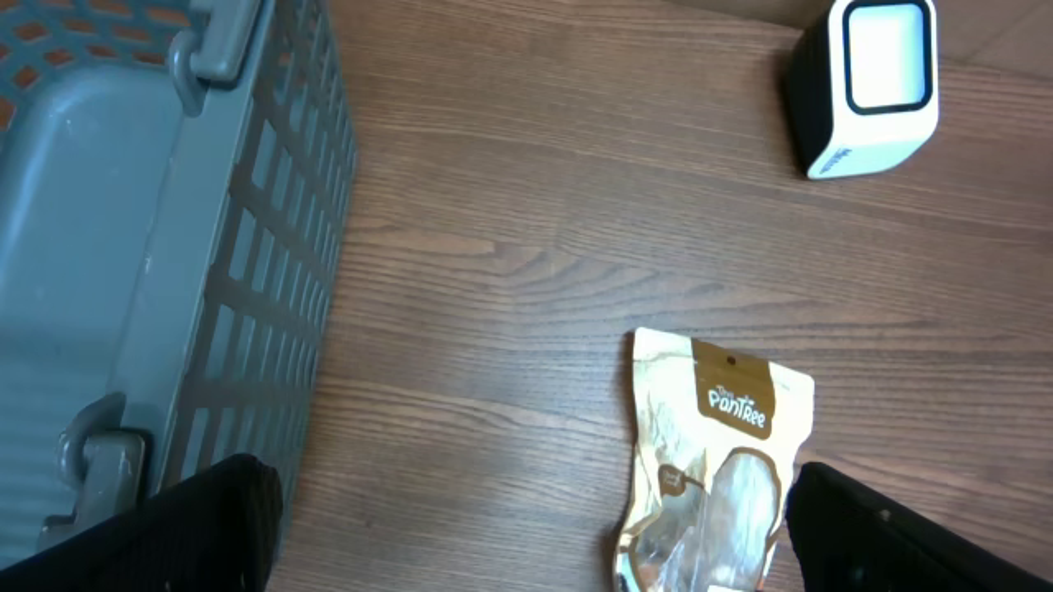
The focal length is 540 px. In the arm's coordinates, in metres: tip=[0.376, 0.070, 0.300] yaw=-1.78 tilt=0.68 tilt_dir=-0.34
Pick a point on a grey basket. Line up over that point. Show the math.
Grey basket: pixel (173, 208)
Going straight down, the gripper lands at: (485, 434)
Error right in the image ≈ -0.098 m
Error up in the image ≈ 0.071 m
Image right, in the arm's axes = (cos(yaw), sin(yaw)) = (cos(-1.78), sin(-1.78)) = (-0.208, -0.978)
Image up, in the arm's axes = (-sin(yaw), cos(yaw)) = (0.978, -0.208)
Move = error right × image right + error up × image up = -0.098 × (-0.208, -0.978) + 0.071 × (0.978, -0.208) = (0.090, 0.081) m
Goal = tip + move = (0.376, 0.070) + (0.090, 0.081) = (0.466, 0.151) m
Distance to move = √(0.090² + 0.081²) = 0.121 m
Lined up before the move (within 0.02 m)? 0.121 ≥ 0.02, so no
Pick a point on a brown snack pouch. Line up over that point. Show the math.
Brown snack pouch: pixel (726, 402)
Going straight down, the gripper lands at: (485, 434)
Error right in the image ≈ 0.167 m
Error up in the image ≈ 0.023 m
Image right, in the arm's axes = (cos(yaw), sin(yaw)) = (cos(-1.78), sin(-1.78)) = (-0.208, -0.978)
Image up, in the arm's axes = (-sin(yaw), cos(yaw)) = (0.978, -0.208)
Move = error right × image right + error up × image up = 0.167 × (-0.208, -0.978) + 0.023 × (0.978, -0.208) = (-0.012, -0.168) m
Goal = tip + move = (0.376, 0.070) + (-0.012, -0.168) = (0.364, -0.098) m
Distance to move = √((-0.012)² + (-0.168)²) = 0.168 m
Lined up before the move (within 0.02 m)? 0.168 ≥ 0.02, so no
